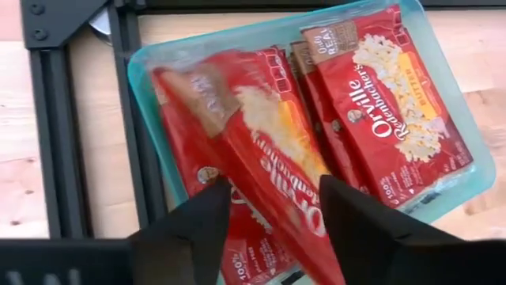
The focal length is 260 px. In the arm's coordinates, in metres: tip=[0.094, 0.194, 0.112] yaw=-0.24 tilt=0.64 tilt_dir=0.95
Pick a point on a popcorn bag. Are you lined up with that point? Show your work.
Popcorn bag: pixel (261, 150)
Spot straight below the gripper: (250, 194)
Error right in the picture ≈ 0.006 m
Error up in the picture ≈ 0.027 m
Picture right, in the arm's axes = (cos(yaw), sin(yaw)) = (cos(-0.24), sin(-0.24)) = (0.971, -0.238)
Picture up, in the arm's axes = (-sin(yaw), cos(yaw)) = (0.238, 0.971)
Move = error right × picture right + error up × picture up = 0.006 × (0.971, -0.238) + 0.027 × (0.238, 0.971) = (0.012, 0.025) m
Target = tip + move = (0.094, 0.194) + (0.012, 0.025) = (0.106, 0.219) m
Distance to move = √(0.012² + 0.025²) = 0.028 m
Lined up (within 0.02 m)? 0.028 ≥ 0.02, so no
